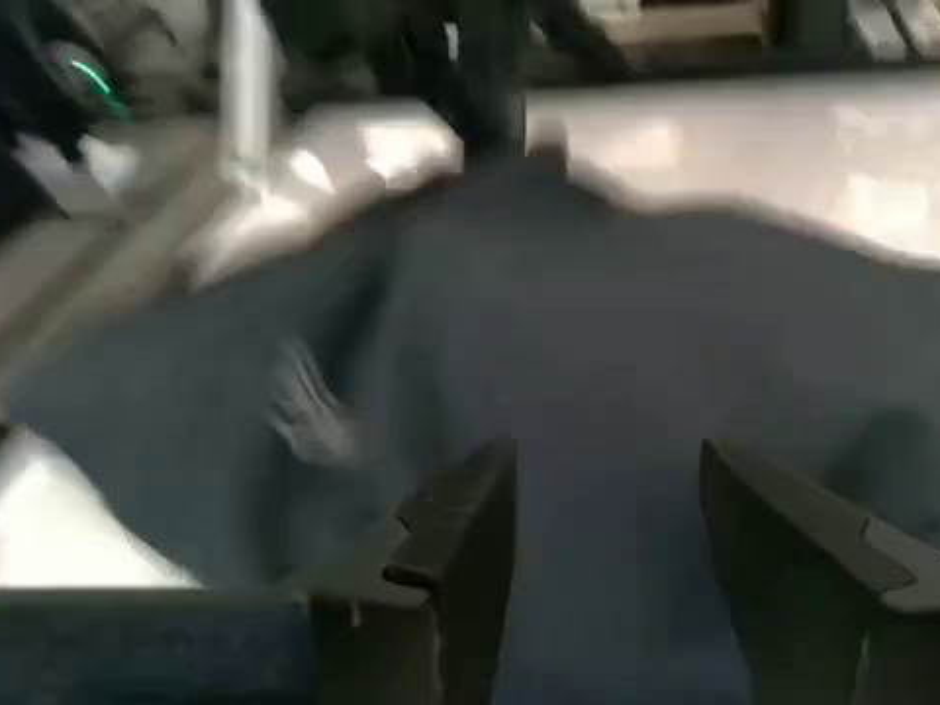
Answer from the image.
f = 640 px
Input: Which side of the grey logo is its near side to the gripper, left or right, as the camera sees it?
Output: right
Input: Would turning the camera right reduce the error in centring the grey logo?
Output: no
